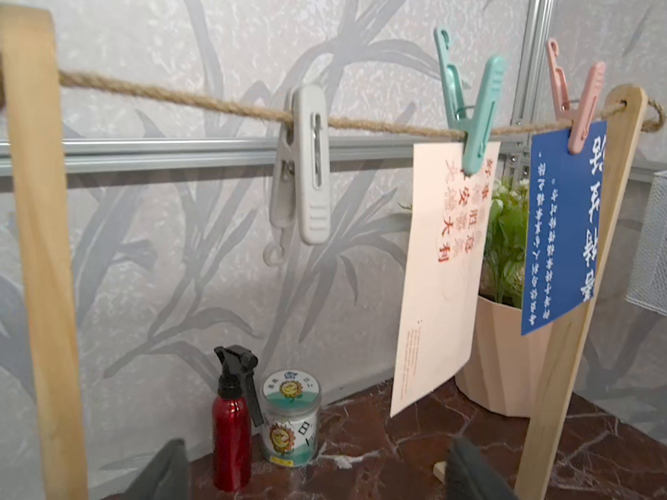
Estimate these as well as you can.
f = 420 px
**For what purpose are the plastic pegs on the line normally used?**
Holding items on a line

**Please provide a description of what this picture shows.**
A rope strung between wooden posts holds white, teal and pink clothespins, two of which grip printed cards, with a red bottle, a small canister and a potted plant behind them.

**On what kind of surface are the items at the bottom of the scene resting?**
They are resting on a dark reddish-brown surface with a marble-like pattern.

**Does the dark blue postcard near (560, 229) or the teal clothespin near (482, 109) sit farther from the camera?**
the dark blue postcard

